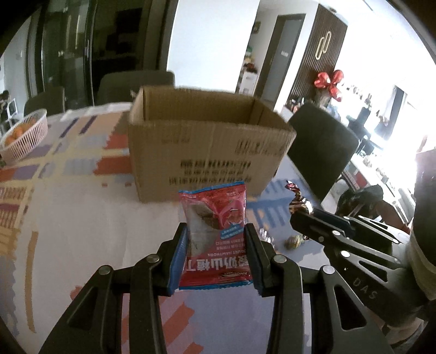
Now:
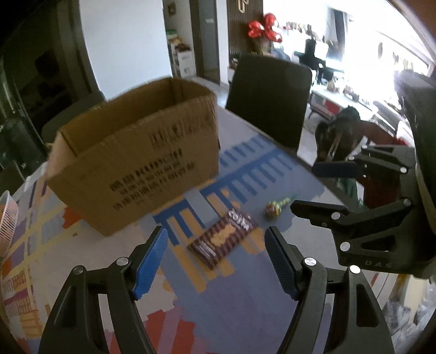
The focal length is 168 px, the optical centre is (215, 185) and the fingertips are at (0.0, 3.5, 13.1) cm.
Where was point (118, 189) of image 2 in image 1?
[186, 167]
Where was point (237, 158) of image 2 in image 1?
[277, 190]
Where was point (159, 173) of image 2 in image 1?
[223, 173]
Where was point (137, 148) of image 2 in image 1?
[224, 144]
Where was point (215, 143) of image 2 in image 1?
[273, 171]
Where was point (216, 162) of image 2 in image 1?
[265, 186]
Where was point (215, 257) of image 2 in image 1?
[239, 261]
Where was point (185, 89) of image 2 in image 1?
[266, 115]
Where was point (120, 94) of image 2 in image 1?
[211, 90]
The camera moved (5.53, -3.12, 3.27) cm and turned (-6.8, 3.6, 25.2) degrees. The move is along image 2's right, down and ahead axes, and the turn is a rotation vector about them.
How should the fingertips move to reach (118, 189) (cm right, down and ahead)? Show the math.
Match in image 1: (186, 167)
Lens distortion: too large to triangulate
Depth by eye ≈ 18.3 cm
Right of the camera ≈ -12.0 cm
Down from the camera ≈ 0.5 cm
From the fingertips = (right, down, depth) - fingertips = (-12.0, 0.5, 18.3) - (0.0, 3.5, 13.1) = (-12.0, -3.0, 5.2) cm
If I closed now, would that point be between the fingertips? no
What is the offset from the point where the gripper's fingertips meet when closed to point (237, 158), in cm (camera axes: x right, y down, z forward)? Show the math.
Match in image 1: (277, 190)
Lens distortion: too large to triangulate
Depth by eye ≈ 31.6 cm
Right of the camera = (x - centre x) × depth / focal length = (237 - 215) × 31.6 / 168 = 4.1 cm
Down from the camera = (y - centre y) × depth / focal length = (158 - 185) × 31.6 / 168 = -5.1 cm
From the fingertips = (right, down, depth) - fingertips = (4.1, -5.1, 31.6) - (0.0, 3.5, 13.1) = (4.1, -8.6, 18.5) cm
If I closed now, would that point be between the fingertips? no
